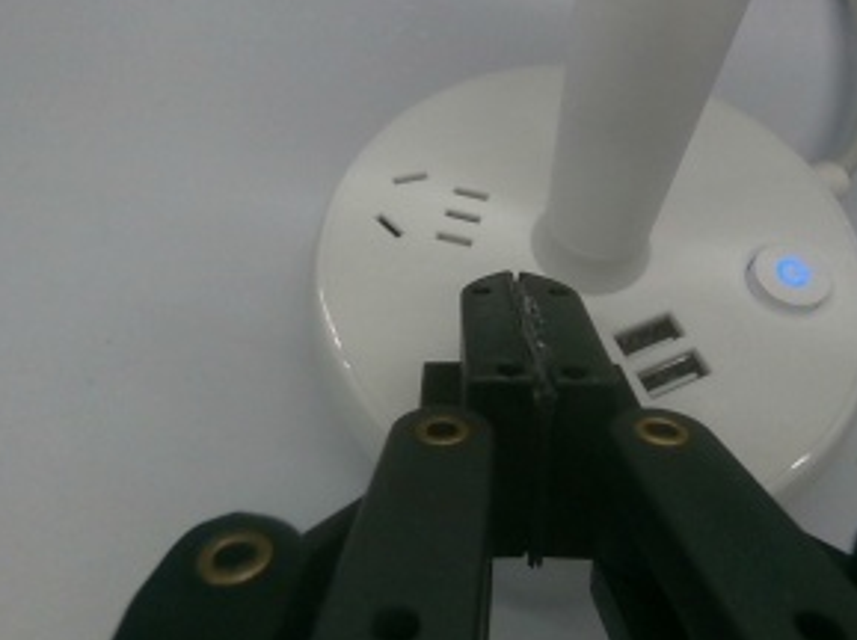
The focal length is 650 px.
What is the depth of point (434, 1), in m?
0.224
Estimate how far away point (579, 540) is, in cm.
8.0
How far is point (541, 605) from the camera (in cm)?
12.8
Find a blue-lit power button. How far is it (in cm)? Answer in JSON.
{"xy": [790, 277], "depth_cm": 13.1}
